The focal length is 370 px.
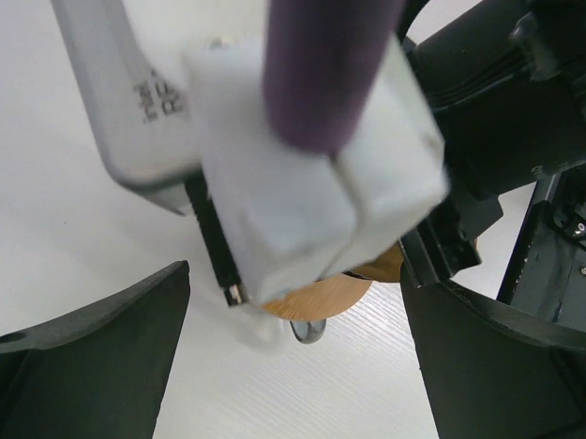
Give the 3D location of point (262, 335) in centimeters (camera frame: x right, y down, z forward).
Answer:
(-2.8, 10.6, 33.4)

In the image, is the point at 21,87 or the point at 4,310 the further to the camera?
the point at 21,87

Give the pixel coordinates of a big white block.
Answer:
(314, 175)

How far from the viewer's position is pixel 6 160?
0.32m

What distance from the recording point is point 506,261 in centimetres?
43.5

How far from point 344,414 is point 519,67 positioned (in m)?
0.33

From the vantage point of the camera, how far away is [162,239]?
33.7cm

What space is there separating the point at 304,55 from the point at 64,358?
0.07 m

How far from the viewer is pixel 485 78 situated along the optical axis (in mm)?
96

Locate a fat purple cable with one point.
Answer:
(323, 62)

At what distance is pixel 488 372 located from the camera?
0.08 metres

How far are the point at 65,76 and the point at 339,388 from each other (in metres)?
0.40

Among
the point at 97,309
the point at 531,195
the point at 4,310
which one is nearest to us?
the point at 97,309

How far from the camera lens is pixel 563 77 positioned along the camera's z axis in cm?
8.8

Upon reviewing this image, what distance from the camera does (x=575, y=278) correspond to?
447 mm

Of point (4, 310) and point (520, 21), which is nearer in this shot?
point (520, 21)

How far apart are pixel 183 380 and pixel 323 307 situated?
5.80 inches

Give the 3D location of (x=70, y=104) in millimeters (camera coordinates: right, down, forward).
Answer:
(-214, -111, 354)

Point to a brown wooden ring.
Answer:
(319, 298)

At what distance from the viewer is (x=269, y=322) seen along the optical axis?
33.9 centimetres
